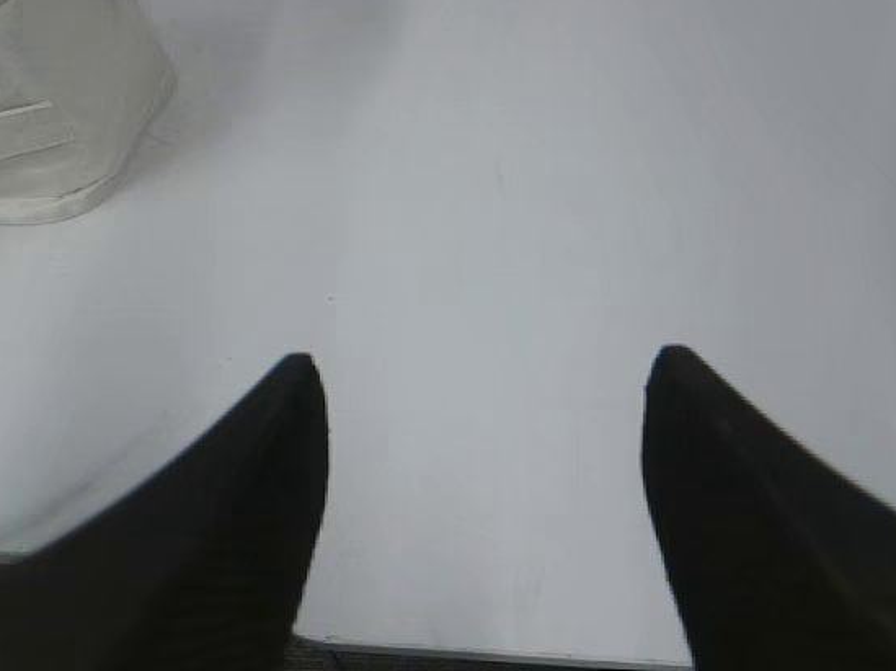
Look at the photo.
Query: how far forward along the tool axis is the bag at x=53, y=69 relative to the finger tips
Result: 10.3 inches.
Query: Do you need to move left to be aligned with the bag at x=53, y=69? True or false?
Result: True.
